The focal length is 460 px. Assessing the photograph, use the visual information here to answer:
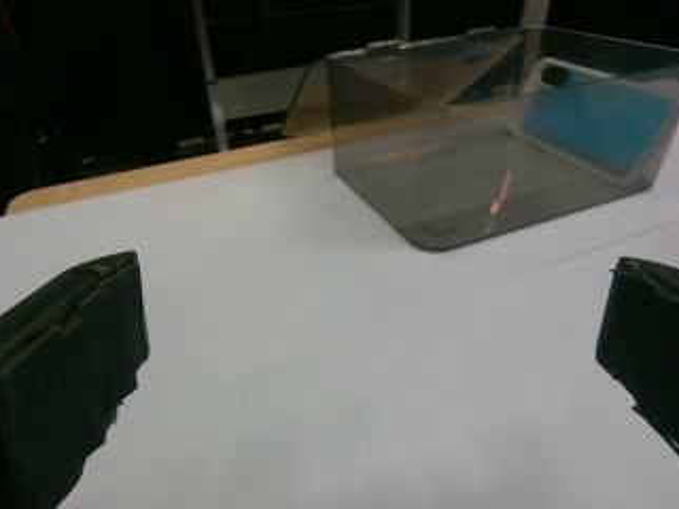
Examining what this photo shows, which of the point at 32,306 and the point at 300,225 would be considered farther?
the point at 300,225

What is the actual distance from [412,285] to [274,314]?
8.6 cm

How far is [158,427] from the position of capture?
8.13 inches

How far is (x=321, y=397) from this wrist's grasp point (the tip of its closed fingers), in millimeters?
121

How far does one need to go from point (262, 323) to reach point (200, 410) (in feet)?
0.202

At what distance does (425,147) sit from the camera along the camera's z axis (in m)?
0.270

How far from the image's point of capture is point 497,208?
30.9 cm

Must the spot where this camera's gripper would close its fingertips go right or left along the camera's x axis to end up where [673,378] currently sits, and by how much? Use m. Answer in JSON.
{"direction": "right", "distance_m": 0.045}

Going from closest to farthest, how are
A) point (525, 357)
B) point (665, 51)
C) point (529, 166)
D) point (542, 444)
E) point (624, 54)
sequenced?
point (542, 444)
point (525, 357)
point (529, 166)
point (665, 51)
point (624, 54)

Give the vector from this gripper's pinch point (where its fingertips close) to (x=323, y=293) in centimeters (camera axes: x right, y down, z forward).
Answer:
(-1.7, 1.6, 16.7)

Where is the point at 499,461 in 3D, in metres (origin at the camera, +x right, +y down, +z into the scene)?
(0.066, 0.085, 0.189)

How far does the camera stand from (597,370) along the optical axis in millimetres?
226

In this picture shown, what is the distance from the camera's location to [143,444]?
0.200 metres

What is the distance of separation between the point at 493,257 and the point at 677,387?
9.37 inches

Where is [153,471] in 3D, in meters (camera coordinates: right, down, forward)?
(-0.077, 0.091, 0.189)

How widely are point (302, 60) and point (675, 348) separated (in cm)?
195.5

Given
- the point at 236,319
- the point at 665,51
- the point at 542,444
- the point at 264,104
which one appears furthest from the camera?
the point at 264,104

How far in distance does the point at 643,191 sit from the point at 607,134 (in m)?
0.088

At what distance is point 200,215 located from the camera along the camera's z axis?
365 mm

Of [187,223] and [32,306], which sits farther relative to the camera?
[187,223]

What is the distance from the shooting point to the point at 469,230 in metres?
0.309

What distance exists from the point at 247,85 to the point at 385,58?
1.476 metres

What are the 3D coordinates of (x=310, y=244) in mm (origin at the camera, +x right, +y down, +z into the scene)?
(-20, -7, 325)

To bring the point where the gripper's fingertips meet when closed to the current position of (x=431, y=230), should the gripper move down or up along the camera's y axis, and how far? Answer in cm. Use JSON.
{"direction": "up", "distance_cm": 2.4}

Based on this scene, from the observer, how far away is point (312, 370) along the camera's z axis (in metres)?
0.231

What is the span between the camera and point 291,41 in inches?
70.75

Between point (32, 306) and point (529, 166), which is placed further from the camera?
point (529, 166)
